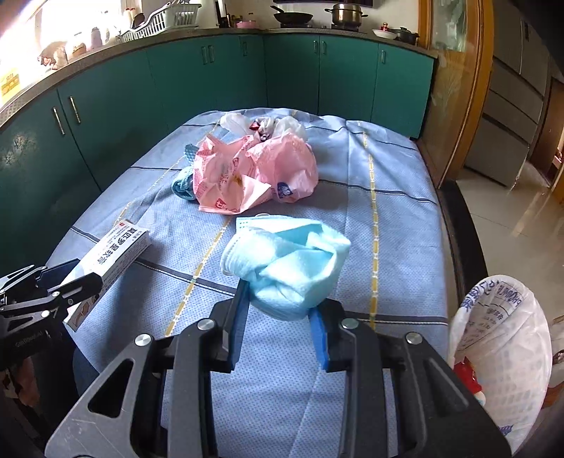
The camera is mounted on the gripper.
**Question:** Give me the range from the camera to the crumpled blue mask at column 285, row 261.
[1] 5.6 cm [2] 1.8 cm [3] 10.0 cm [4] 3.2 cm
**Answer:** 3

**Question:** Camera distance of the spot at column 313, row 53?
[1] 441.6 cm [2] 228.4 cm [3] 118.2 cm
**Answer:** 3

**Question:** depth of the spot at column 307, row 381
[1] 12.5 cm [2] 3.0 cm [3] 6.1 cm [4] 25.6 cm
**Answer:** 1

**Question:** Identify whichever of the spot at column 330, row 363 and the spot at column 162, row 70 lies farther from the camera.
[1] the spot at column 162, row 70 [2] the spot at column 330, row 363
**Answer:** 1

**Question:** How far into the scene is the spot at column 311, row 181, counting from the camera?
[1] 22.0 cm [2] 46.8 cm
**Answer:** 1

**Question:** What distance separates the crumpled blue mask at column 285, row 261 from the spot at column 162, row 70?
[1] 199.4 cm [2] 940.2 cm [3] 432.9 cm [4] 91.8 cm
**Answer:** 4

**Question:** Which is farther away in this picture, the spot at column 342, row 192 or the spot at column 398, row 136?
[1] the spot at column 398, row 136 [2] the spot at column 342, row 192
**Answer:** 1

